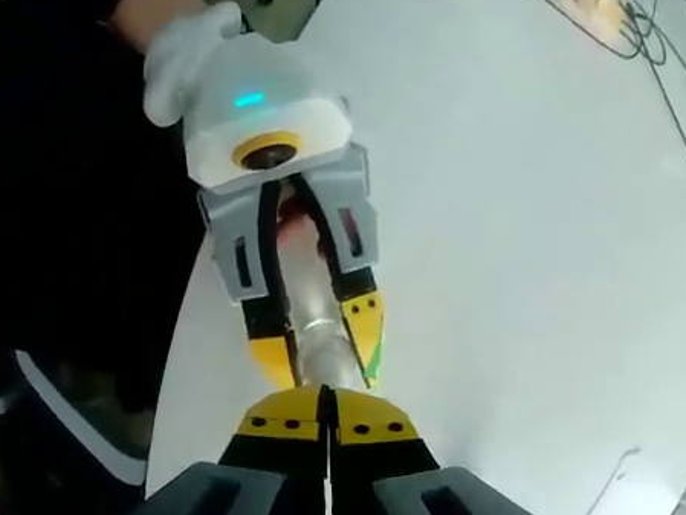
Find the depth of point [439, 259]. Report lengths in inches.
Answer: 9.5in
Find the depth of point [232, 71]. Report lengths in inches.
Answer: 3.7in
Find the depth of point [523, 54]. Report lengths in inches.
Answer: 10.0in
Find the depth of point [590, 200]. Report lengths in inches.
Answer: 10.1in
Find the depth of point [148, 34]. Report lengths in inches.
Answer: 8.3in
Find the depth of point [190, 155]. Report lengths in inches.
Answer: 4.1in
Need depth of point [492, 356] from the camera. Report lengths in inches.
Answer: 9.5in
